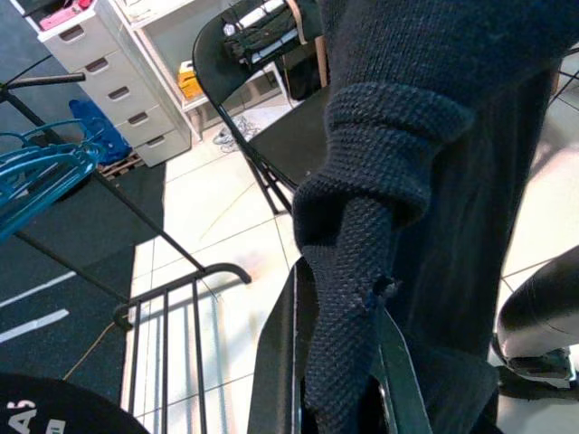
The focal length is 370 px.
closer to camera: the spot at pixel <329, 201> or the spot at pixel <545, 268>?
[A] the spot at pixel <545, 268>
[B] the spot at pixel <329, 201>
[B] the spot at pixel <329, 201>
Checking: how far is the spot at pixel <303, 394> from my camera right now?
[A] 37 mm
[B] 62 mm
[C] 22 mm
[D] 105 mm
[B] 62 mm
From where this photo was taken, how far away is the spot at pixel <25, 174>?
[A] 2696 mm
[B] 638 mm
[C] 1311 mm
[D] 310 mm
[B] 638 mm
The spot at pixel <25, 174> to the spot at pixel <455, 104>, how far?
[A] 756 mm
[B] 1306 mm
[A] 756 mm
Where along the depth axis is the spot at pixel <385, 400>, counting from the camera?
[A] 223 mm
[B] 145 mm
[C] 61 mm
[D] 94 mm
[C] 61 mm
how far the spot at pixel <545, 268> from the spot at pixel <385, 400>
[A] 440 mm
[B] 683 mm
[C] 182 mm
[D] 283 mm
[A] 440 mm
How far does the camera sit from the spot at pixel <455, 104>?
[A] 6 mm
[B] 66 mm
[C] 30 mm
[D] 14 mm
[B] 66 mm
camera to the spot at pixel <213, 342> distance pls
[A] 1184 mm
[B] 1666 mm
[A] 1184 mm
